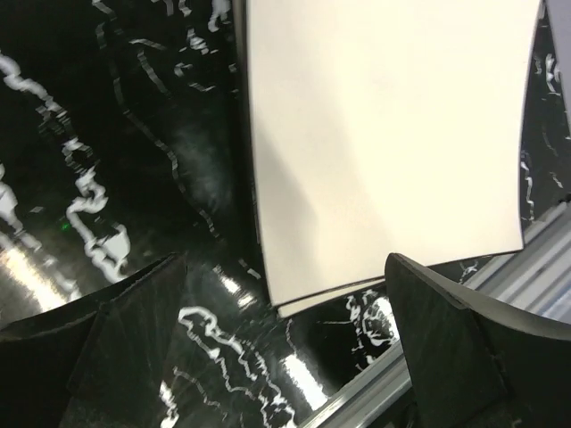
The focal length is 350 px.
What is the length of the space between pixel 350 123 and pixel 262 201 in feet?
0.23

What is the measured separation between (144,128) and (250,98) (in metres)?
0.07

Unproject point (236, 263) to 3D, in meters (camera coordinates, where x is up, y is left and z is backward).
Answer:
(-0.030, 0.035, -0.233)

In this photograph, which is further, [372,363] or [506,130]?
[372,363]

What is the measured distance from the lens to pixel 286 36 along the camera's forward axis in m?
0.18

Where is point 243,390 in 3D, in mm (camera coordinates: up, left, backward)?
(-126, 33, -253)

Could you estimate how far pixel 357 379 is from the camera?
11.66 inches

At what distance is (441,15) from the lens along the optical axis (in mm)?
214

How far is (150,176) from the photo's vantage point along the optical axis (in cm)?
20.2

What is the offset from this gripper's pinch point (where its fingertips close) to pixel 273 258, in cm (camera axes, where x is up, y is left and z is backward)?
(-0.4, 0.7, -5.0)

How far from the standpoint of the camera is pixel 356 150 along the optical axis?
21.1 cm

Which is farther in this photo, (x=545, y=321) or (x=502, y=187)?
(x=502, y=187)

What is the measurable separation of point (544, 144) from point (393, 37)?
0.22 metres

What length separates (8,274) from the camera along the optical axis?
184mm

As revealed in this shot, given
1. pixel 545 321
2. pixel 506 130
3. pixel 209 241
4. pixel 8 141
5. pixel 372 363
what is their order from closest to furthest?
pixel 545 321
pixel 8 141
pixel 209 241
pixel 506 130
pixel 372 363

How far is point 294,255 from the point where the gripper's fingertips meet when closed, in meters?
0.06

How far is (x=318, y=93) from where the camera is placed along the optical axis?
0.19m

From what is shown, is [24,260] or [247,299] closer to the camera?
[24,260]

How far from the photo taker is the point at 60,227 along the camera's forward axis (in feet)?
0.62

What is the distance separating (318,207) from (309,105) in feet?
0.19

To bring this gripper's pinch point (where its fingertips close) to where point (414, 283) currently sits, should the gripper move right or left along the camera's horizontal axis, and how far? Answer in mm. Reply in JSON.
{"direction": "right", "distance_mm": 44}

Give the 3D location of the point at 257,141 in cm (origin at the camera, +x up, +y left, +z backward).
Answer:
(4.1, 1.7, -18.5)

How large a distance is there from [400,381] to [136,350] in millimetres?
284

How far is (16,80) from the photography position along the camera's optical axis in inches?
6.72

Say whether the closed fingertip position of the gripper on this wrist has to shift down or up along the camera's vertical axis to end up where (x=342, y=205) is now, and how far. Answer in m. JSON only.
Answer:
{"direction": "up", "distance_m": 0.027}

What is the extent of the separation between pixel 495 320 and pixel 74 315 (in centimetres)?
9.7

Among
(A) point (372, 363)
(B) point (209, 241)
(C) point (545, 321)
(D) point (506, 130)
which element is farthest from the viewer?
(A) point (372, 363)
